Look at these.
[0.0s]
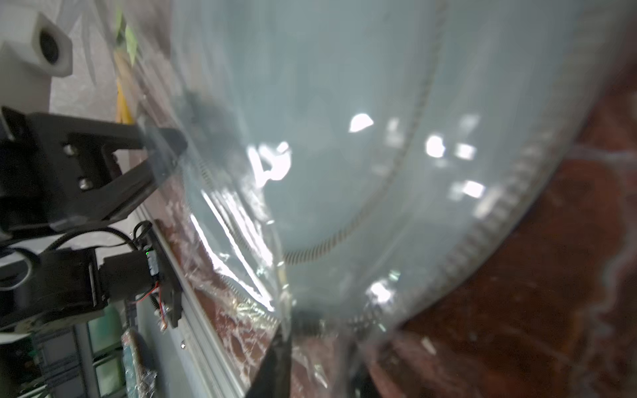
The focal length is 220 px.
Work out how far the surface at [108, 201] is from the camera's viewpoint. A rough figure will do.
15 cm

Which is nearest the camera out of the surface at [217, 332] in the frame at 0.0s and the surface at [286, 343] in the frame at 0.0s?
The surface at [286, 343] in the frame at 0.0s

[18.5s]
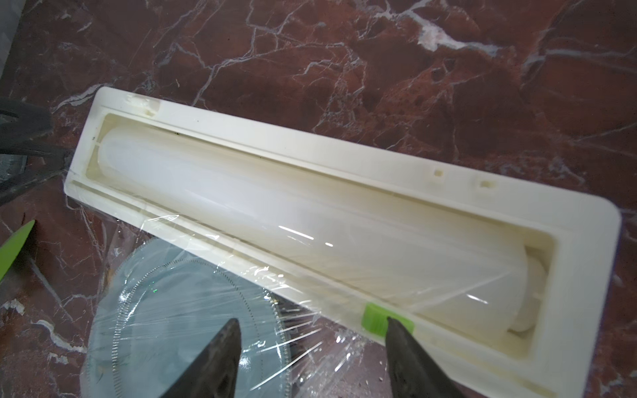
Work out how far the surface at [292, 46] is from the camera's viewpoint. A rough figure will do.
24 cm

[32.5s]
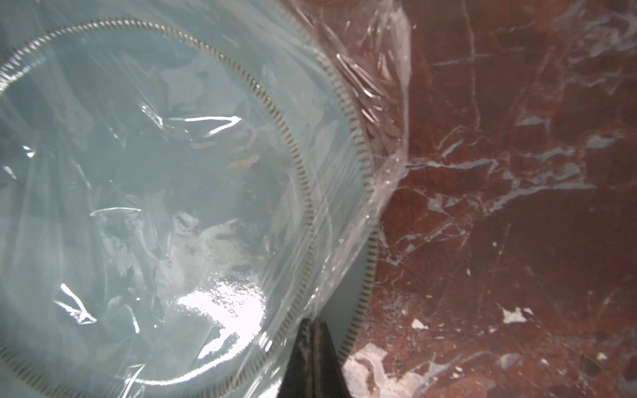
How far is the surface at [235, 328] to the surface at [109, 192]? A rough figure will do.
9 cm

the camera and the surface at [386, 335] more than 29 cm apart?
No

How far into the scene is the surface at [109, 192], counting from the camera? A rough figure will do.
11 cm

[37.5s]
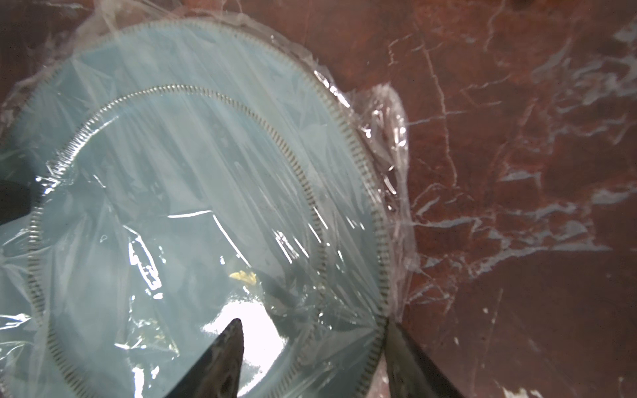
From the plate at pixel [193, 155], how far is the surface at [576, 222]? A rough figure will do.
18 cm

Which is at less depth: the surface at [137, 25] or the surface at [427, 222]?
The surface at [427, 222]

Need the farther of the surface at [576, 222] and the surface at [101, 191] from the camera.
The surface at [101, 191]

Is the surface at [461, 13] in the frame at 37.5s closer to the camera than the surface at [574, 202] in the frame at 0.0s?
No

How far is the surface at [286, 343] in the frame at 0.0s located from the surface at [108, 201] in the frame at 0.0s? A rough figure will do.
15 cm

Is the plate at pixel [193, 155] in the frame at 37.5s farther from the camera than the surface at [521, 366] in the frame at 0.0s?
Yes

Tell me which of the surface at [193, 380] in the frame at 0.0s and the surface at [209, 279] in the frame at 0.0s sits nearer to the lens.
The surface at [209, 279] in the frame at 0.0s

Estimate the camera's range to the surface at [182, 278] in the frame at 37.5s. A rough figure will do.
12 cm

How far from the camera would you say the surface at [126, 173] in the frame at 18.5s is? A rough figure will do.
18 cm

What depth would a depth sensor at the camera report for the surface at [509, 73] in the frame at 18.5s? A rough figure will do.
18 cm

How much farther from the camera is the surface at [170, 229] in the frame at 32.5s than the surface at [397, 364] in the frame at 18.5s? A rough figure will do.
3 cm

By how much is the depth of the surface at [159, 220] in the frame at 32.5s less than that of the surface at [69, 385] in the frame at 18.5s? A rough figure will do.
15 cm

